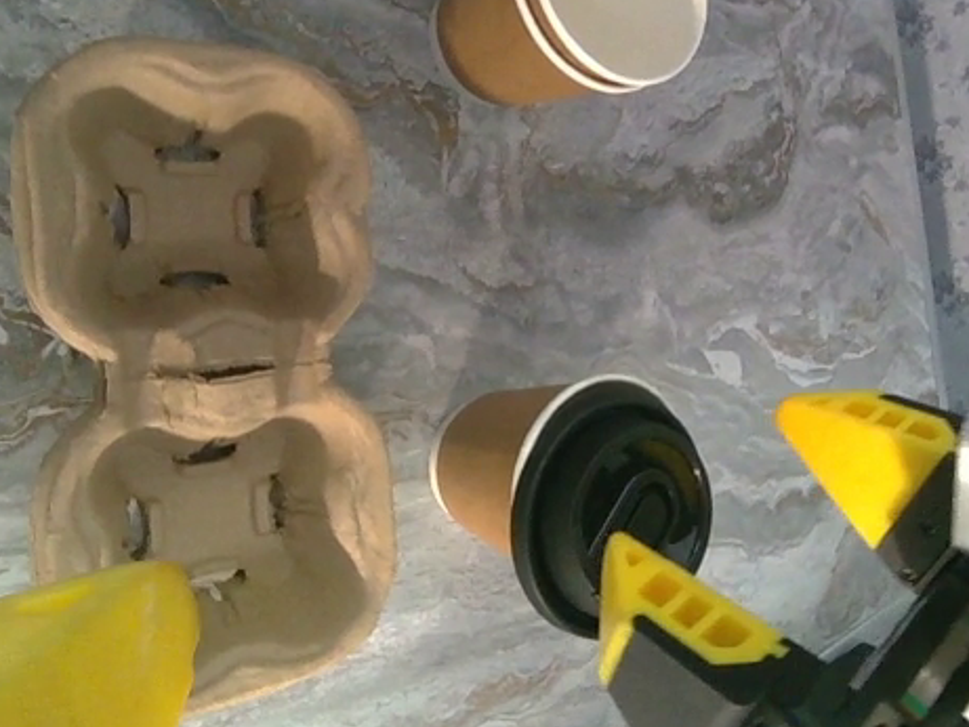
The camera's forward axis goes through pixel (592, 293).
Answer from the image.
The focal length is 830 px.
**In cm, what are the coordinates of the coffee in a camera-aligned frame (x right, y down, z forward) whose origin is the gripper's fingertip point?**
(-1.8, 2.6, 19.4)

